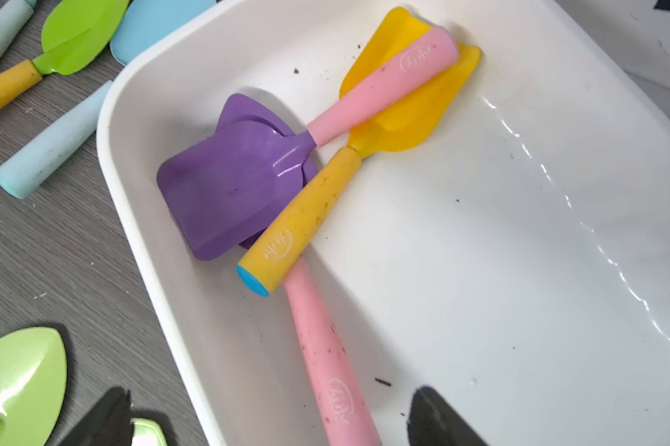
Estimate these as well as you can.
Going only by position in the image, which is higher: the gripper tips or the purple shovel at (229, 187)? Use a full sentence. In the image, the purple shovel at (229, 187) appears higher than the gripper tips.
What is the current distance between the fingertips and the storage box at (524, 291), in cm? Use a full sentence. The straight-line distance between the gripper tips and the storage box at (524, 291) is 20.1 cm.
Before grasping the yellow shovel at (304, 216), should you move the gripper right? yep
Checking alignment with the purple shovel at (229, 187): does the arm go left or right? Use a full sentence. Compared with the jaws, the purple shovel at (229, 187) is off to the left.
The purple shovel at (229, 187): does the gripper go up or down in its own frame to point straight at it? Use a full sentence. In the tool frame, pointing straight at the purple shovel at (229, 187) requires the gripper to move down.
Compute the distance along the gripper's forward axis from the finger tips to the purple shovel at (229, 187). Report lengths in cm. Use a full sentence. The forward offset of the purple shovel at (229, 187) from the gripper's fingertips along the gripper's pointing direction is 16.0 cm.
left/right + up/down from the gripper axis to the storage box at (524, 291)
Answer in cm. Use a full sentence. To line the gripper up with the storage box at (524, 291) in its own frame, it should move 14.6 cm to the right and 7.0 cm down.
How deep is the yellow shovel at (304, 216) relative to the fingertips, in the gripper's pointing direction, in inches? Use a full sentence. Looking down the gripper's axis, the fingertips are behind the yellow shovel at (304, 216) by 5.2 in.
